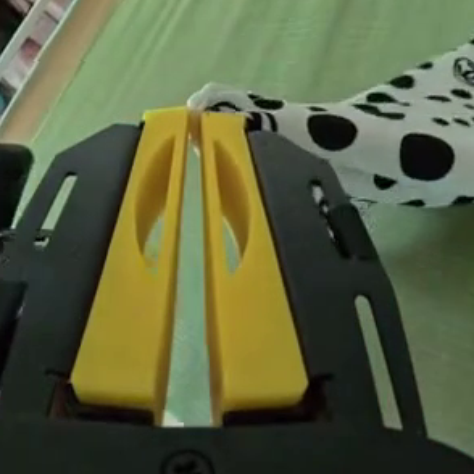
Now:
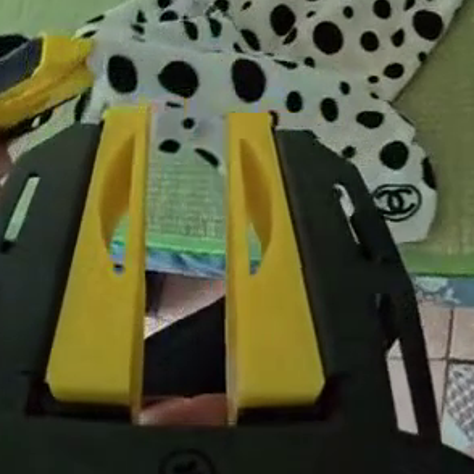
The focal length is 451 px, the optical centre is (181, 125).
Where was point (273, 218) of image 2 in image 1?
moved
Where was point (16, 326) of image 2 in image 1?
on the gripper
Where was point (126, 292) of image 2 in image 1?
moved
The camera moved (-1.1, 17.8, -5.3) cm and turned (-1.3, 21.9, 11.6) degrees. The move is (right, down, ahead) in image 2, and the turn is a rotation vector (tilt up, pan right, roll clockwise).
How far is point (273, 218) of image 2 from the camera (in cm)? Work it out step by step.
Same point in image 1: it moved, so can't triangulate
Estimated depth ≈ 8.6 cm
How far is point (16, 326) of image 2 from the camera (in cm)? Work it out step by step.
Same point in image 1: it moves with the camera, so can't triangulate
Estimated depth ≈ 6.6 cm
